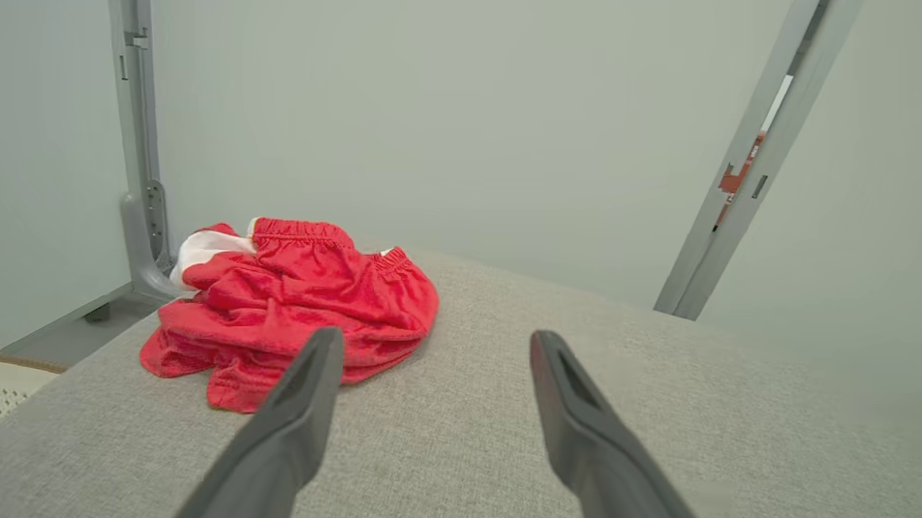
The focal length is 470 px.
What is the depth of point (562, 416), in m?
0.081
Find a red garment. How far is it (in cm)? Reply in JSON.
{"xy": [292, 289], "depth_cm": 30.9}
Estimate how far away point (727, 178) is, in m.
0.689
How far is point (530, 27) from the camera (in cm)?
66.7
